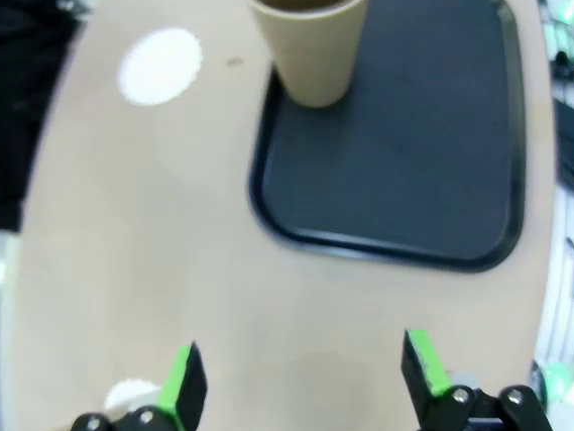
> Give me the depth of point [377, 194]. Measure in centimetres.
It's about 32.8 centimetres away.
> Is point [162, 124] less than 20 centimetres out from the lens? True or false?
false
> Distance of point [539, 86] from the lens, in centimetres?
Somewhere near 32.1 centimetres.
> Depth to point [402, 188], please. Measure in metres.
Roughly 0.326 metres.
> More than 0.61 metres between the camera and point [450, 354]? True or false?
false
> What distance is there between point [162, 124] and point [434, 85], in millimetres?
Looks like 282 millimetres.
